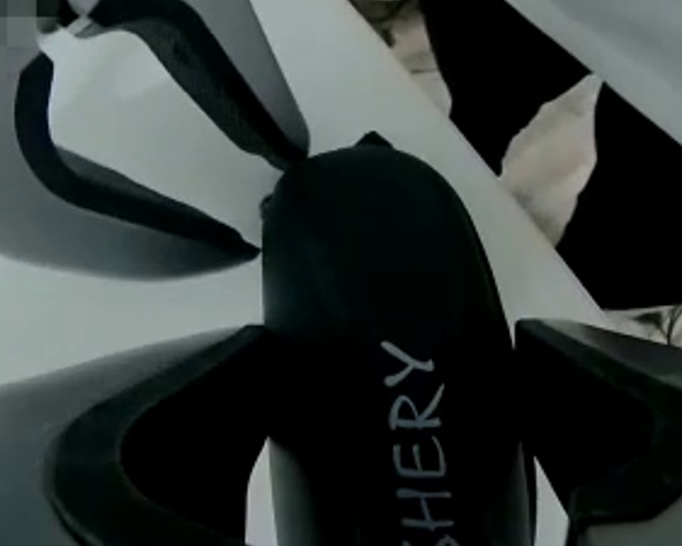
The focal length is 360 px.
From the camera, how far is the spot at (x=518, y=302)? In millimeters, please. Just the number.

132

Give me the range from the camera to the spot at (x=171, y=146). In millimeters, please. Just the number.

171

Range to the spot at (x=401, y=394)? In millimeters, please. Just the number.

100

At what distance from the camera does the spot at (x=178, y=326) appear? In millimeters, please. Just the number.

160

From this vantage point, how far off is the spot at (x=219, y=180)? In millimeters, please. Just the number.

164

Along the viewing direction, how far away is the spot at (x=222, y=27)? In millimeters, please. Just the number.

90

Could you tell me how far apart the spot at (x=178, y=326) and the spot at (x=518, y=302) really are? In millimeters, please. Just the number.

137

